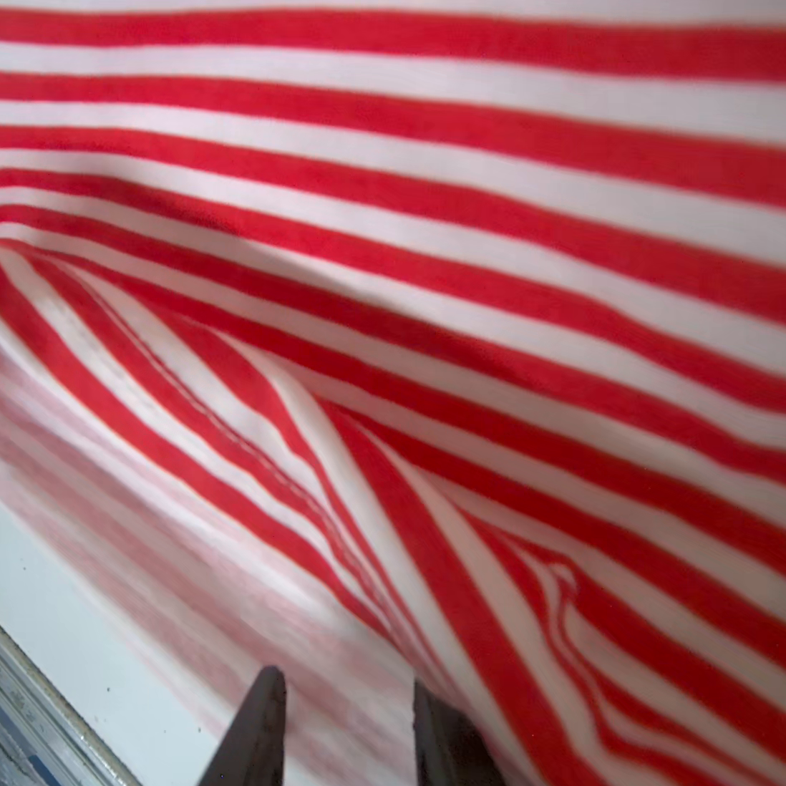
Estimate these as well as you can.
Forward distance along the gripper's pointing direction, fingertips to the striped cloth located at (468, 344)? The striped cloth located at (468, 344) is 0.2 in ahead.
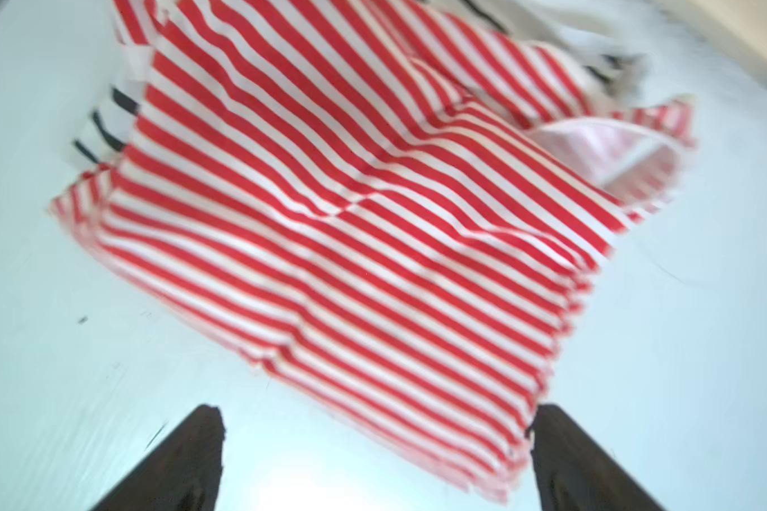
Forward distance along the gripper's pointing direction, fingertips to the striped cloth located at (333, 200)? The striped cloth located at (333, 200) is 3.6 in ahead.
